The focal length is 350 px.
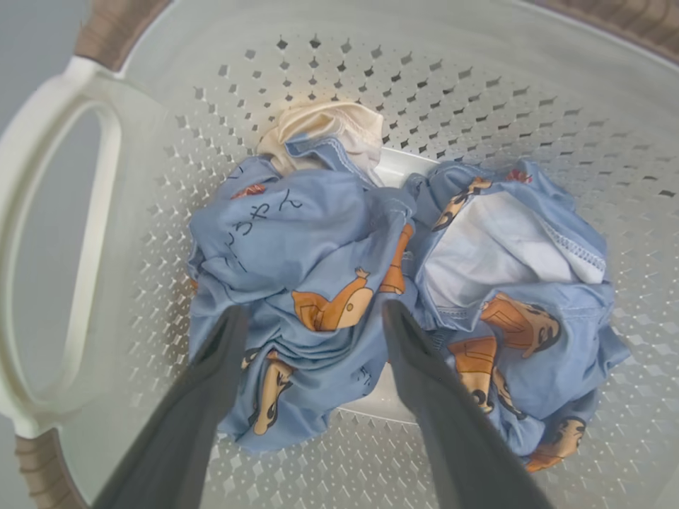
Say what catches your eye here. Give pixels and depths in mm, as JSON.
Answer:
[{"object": "clothes", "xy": [308, 247], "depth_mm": 140}]

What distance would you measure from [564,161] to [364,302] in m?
0.128

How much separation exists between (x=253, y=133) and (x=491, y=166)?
12.9 centimetres

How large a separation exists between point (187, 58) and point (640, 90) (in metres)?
0.149

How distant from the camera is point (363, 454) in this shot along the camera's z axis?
208 millimetres

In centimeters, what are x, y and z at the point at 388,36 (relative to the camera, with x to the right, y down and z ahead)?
(1.7, -7.5, 12.3)

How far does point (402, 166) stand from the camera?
21.6cm

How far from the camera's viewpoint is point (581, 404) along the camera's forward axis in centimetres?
19.6

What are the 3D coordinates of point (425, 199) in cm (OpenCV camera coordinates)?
(4.7, -3.0, 19.9)

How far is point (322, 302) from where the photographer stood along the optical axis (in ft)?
0.458

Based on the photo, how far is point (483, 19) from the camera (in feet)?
0.356

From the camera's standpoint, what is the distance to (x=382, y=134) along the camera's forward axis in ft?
0.655

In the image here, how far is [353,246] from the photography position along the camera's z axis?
0.470ft

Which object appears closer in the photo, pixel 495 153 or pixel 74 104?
pixel 74 104

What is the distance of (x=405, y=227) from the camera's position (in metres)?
0.162

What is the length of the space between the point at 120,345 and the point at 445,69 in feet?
0.547

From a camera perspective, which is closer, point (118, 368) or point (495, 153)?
point (118, 368)

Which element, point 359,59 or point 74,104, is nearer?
point 74,104
